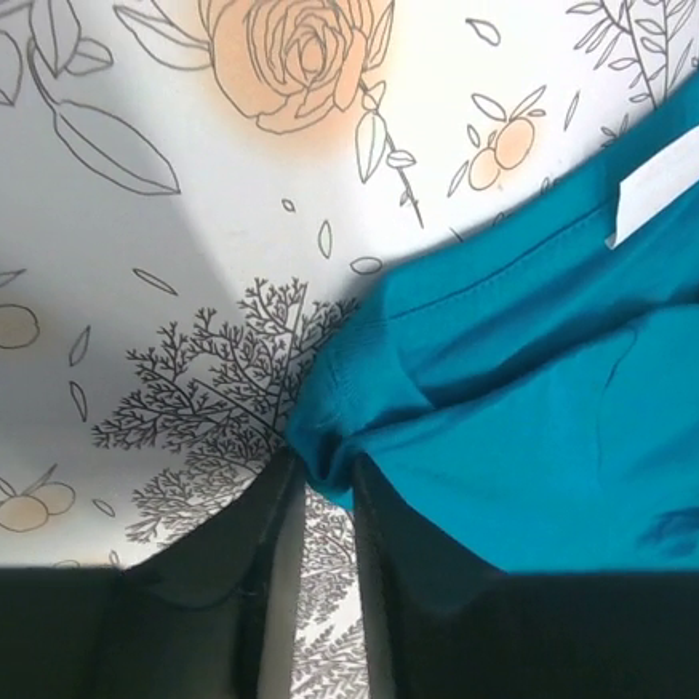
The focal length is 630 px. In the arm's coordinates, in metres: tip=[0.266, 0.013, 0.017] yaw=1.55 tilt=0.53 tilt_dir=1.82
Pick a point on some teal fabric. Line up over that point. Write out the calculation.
Teal fabric: at (586, 407)
Spot straight below the gripper: (324, 465)
Offset right in the picture ≈ 0.090 m
Offset up in the picture ≈ -0.020 m, after correcting for the viewing angle (in raw pixels, the point is above the landing spot)
Picture right, in the arm's axes = (cos(yaw), sin(yaw)) = (cos(1.55), sin(1.55)) = (0.021, 1.000)
Picture up, in the arm's axes = (-sin(yaw), cos(yaw)) = (-1.000, 0.021)
Move = offset right × picture right + offset up × picture up = 0.090 × (0.021, 1.000) + (-0.020) × (-1.000, 0.021) = (0.022, 0.090) m
New position = tip + move = (0.266, 0.013) + (0.022, 0.090) = (0.288, 0.103) m
Length of the move = √(0.022² + 0.090²) = 0.093 m
Lined up already (within 0.02 m)? 0.093 ≥ 0.02, so no
